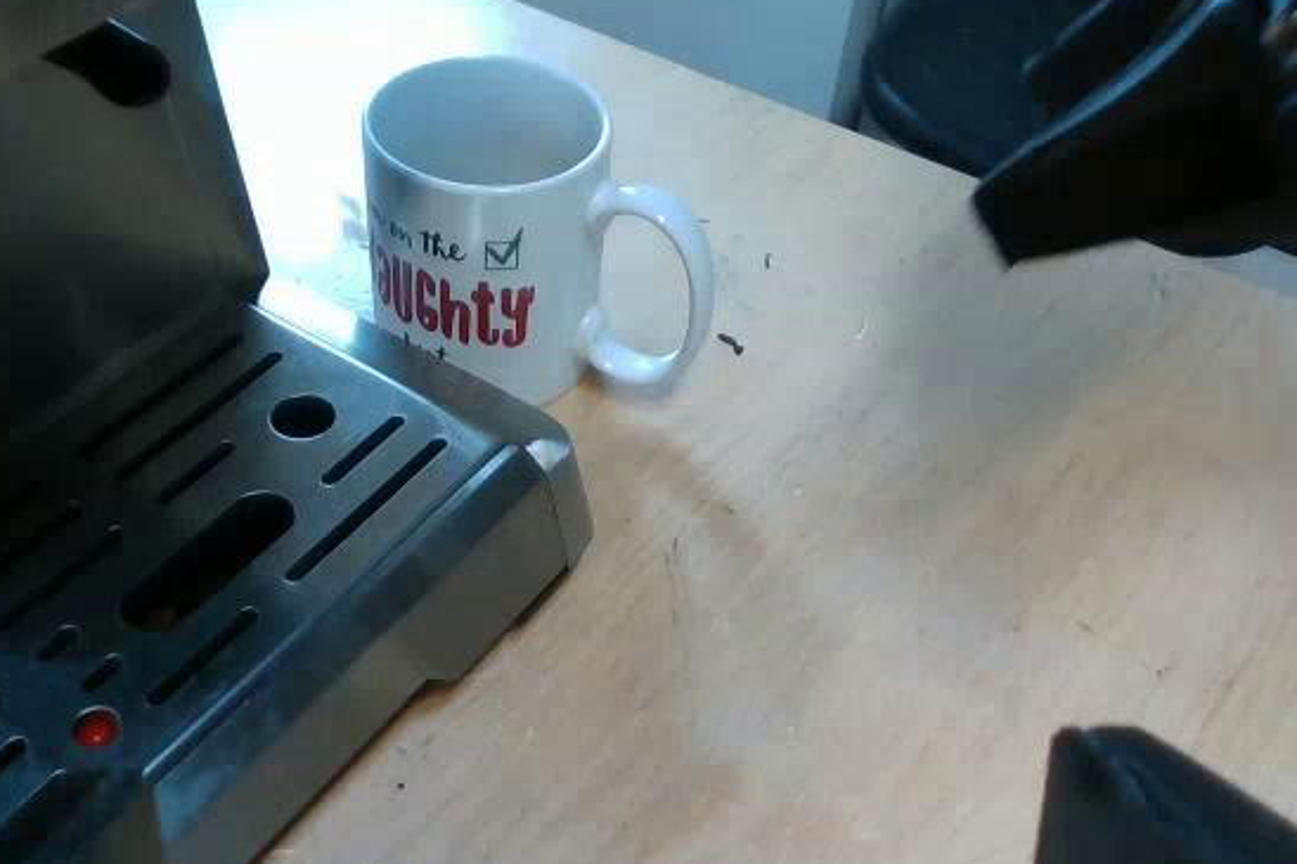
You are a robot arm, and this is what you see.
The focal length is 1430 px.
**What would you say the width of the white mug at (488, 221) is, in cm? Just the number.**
10.7

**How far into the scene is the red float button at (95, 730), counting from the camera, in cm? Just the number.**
34.0

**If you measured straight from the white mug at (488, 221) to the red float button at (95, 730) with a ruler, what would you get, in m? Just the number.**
0.195

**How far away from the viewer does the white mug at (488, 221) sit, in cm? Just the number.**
44.0

